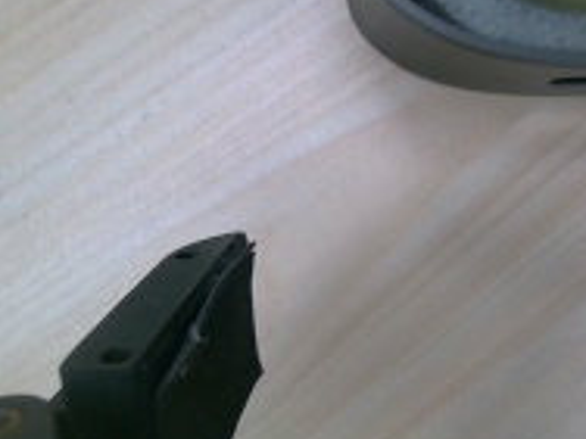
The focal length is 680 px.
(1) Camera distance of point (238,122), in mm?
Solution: Point (238,122) is at a depth of 171 millimeters.
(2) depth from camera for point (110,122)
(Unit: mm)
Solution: The distance between the lens and point (110,122) is 173 millimeters.
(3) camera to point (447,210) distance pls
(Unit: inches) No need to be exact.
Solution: In this image, the depth of point (447,210) is roughly 7 inches.
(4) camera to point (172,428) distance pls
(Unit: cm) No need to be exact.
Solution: The distance between the lens and point (172,428) is 7 centimeters.
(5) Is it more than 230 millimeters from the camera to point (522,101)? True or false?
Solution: false
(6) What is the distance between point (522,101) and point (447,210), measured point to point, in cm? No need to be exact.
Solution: The real-world distance between point (522,101) and point (447,210) is approximately 3 centimeters.
